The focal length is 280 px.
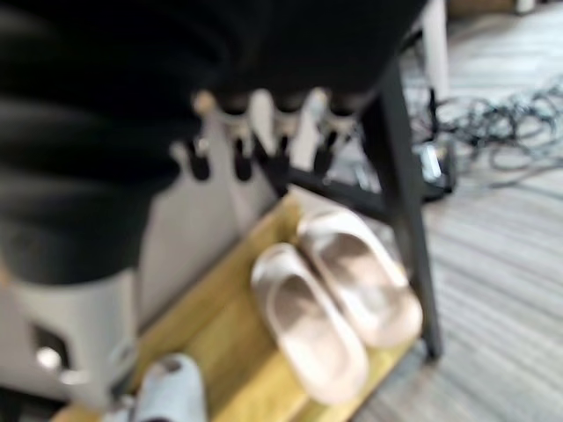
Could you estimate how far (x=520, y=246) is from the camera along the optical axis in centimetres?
55.6

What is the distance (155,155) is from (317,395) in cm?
35.4

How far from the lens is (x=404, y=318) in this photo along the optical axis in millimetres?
331

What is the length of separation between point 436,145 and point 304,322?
705mm

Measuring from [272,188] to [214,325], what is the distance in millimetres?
257

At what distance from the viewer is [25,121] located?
1.60 inches

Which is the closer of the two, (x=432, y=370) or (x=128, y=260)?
(x=128, y=260)

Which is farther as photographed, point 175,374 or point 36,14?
point 175,374

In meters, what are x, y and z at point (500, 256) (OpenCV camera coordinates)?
(0.468, 0.064, 0.564)

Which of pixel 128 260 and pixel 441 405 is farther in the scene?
pixel 441 405

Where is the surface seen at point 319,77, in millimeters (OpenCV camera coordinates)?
(12, -36, 68)

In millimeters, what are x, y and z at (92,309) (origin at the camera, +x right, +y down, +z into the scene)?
(-39, 19, 61)

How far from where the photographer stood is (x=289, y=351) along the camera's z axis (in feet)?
1.183

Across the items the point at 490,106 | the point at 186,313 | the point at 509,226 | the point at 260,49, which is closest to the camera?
the point at 260,49

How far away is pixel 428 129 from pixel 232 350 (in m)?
0.836

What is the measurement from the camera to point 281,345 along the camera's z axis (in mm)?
370

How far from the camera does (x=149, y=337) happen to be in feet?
1.443

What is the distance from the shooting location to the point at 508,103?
31.08 inches

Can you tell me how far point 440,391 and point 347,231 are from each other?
34.9cm

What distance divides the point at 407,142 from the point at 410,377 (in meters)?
0.477

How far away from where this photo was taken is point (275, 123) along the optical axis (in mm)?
112

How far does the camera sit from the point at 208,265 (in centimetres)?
47.3

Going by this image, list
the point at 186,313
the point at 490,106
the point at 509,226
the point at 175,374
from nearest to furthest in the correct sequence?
the point at 175,374
the point at 186,313
the point at 509,226
the point at 490,106
